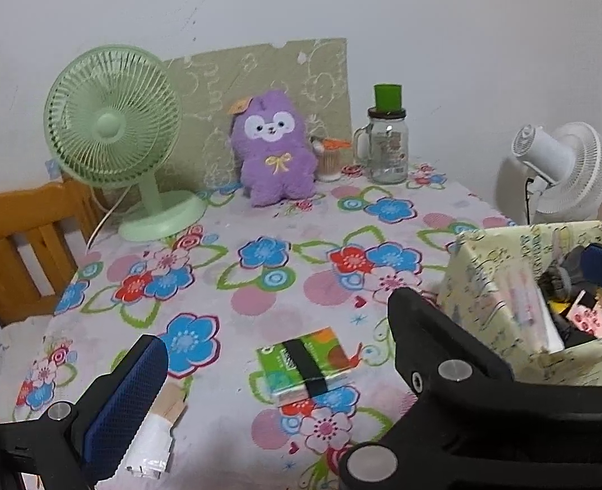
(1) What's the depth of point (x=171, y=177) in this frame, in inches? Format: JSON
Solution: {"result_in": 27.2}
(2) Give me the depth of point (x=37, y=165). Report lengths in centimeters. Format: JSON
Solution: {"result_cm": 59.4}
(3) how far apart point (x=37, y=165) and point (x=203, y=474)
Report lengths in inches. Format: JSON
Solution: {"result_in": 28.7}
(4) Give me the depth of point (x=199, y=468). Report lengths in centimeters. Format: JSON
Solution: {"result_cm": 22.3}
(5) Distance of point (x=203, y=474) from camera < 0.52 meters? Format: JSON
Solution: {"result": true}
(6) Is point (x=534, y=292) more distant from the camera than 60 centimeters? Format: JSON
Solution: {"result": false}
